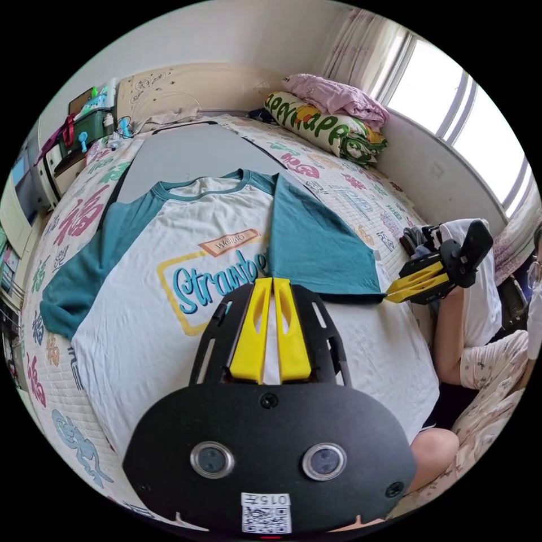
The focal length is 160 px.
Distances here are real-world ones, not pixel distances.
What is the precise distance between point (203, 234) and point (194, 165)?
0.376 m

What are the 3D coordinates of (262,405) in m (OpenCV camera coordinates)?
(-0.004, 0.045, 0.045)

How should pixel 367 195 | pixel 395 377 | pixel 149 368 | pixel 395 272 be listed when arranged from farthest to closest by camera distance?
pixel 367 195 > pixel 395 272 > pixel 395 377 > pixel 149 368

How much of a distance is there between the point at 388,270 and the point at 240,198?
1.598 ft

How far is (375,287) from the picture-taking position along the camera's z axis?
326mm

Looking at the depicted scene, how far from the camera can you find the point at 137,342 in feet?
0.601

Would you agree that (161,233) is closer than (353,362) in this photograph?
No

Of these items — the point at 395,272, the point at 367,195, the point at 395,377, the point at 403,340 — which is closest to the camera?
the point at 395,377

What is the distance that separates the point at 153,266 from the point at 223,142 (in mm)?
770

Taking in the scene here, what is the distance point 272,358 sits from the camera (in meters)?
0.204

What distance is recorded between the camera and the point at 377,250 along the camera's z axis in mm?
428

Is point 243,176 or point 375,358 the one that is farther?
point 243,176

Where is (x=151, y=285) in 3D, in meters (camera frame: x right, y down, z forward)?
(-0.213, 0.015, 0.233)

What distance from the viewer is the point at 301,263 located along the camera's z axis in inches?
12.28

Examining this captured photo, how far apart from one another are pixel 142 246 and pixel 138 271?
0.204ft

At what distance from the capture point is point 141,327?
19.6 cm

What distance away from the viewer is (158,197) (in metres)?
0.330

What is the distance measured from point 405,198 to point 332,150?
80.2 centimetres

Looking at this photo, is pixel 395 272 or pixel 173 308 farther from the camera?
pixel 395 272

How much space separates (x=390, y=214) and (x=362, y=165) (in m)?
0.917

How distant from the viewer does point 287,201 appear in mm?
409

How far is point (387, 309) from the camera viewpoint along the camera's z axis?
298 mm

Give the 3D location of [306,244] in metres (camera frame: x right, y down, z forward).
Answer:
(0.077, -0.073, 0.345)
